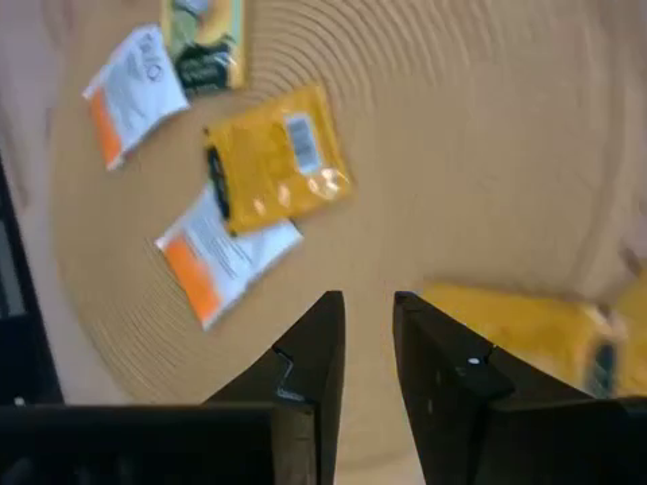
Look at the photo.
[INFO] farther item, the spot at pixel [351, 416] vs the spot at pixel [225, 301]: the spot at pixel [225, 301]
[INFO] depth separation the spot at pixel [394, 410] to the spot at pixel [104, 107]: 9.7 cm
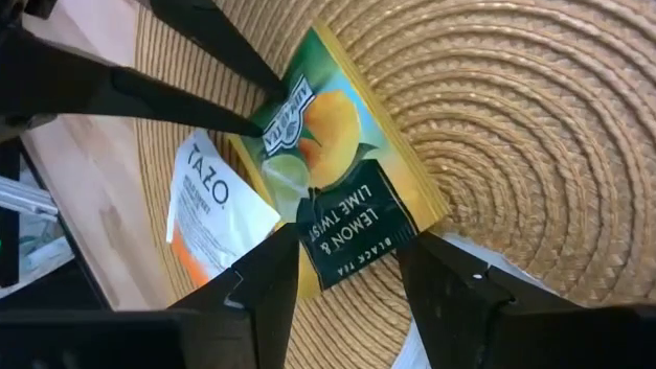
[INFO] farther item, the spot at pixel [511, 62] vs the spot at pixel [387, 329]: the spot at pixel [387, 329]
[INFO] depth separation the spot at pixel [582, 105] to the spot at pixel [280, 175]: 5.0 cm
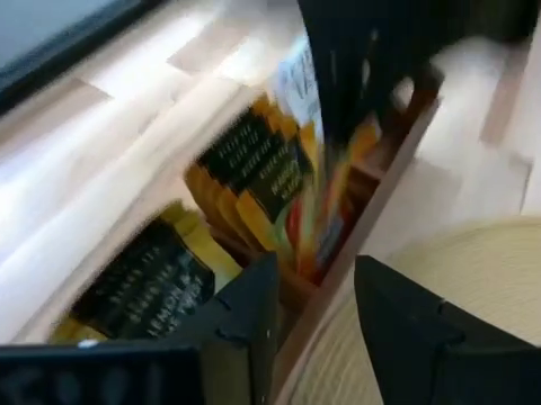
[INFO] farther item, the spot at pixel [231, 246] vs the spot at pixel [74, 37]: the spot at pixel [74, 37]
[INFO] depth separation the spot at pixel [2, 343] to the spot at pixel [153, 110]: 8.8 cm
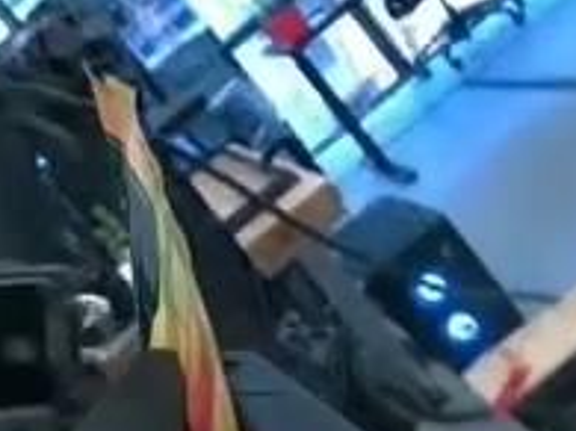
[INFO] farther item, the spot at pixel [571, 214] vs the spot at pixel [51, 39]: the spot at pixel [571, 214]
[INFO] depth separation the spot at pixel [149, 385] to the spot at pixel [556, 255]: 269.7 cm
